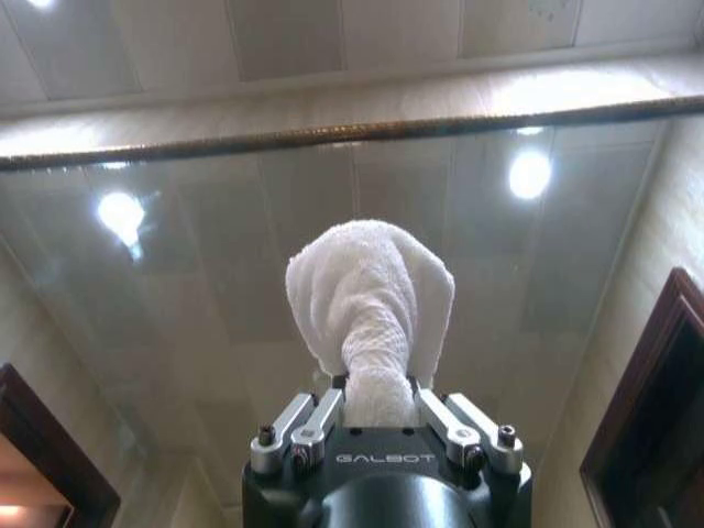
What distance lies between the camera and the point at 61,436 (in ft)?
5.027

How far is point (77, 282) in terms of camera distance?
137.3cm

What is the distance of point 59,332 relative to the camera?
1.526 meters

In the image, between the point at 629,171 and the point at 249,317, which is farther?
the point at 249,317

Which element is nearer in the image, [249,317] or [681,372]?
[681,372]

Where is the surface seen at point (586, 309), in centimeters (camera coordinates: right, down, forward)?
(84.2, 11.3, 127.5)

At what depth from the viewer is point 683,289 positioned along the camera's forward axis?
920mm

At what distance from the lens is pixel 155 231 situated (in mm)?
1227

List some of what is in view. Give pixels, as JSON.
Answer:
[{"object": "towel", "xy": [367, 314]}]

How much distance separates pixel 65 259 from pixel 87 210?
235mm

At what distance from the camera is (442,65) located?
883 mm

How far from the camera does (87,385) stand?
165.7cm

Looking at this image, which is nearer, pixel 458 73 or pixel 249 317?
pixel 458 73

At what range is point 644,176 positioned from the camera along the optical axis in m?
1.018

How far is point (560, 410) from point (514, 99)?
125.7cm

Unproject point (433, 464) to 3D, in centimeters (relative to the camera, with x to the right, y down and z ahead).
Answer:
(2.8, 5.1, 12.3)

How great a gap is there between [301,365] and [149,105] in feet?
3.007

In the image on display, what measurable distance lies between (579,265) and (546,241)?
5.88 inches
